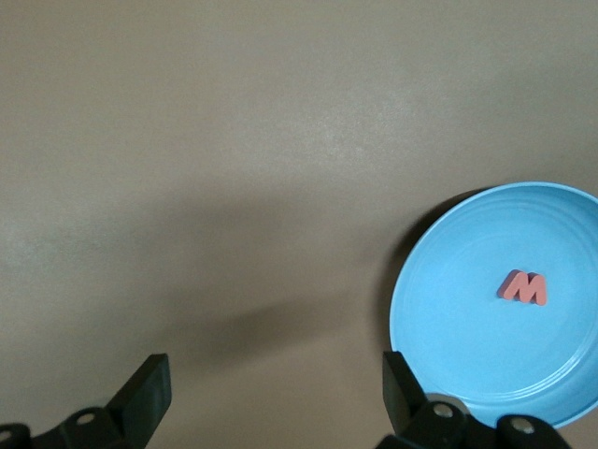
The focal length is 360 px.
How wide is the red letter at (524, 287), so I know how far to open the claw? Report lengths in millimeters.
Just about 23 mm.

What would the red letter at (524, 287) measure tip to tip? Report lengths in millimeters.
33 mm, roughly.

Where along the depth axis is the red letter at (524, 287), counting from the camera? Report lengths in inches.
The depth is 11 in.

